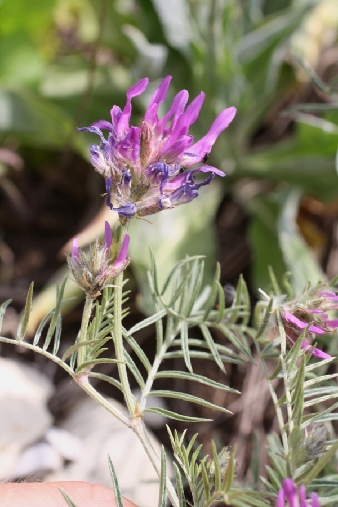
Please tell me how long the green stem @ x=118, y=328 is.
(A) 3.5 cm (B) 5.0 cm
Answer: (A)
What's the z-distance of the flower head @ x=154, y=152 from the camera?
(A) 12.7 cm (B) 22.1 cm
Answer: (A)
Please determine how far apart the purple petal @ x=128, y=105 and the green stem @ x=118, y=328 are.
(A) 15.8 cm (B) 4.1 cm (C) 8.1 cm
Answer: (B)
Measure the straight-line distance from the flower head @ x=154, y=152 to the flower bud cluster @ x=97, y=264.
(A) 1.3 cm (B) 2.4 cm
Answer: (B)
depth from camera for the green stem @ x=118, y=328
(A) 29.5 cm (B) 18.9 cm (C) 7.8 cm (D) 12.1 cm
Answer: (D)
Looking at the picture, what's the actual width of the flower head @ x=154, y=152?
(A) 2.7 cm (B) 0.3 cm (C) 1.2 cm (D) 0.6 cm
Answer: (A)
